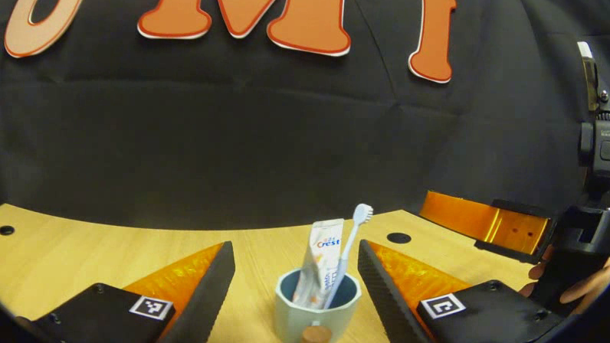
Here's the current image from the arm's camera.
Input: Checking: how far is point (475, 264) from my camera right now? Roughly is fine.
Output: about 43cm
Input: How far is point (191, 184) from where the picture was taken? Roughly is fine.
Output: about 41cm
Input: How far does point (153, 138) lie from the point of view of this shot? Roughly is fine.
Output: about 34cm
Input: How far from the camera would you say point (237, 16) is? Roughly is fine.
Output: about 30cm
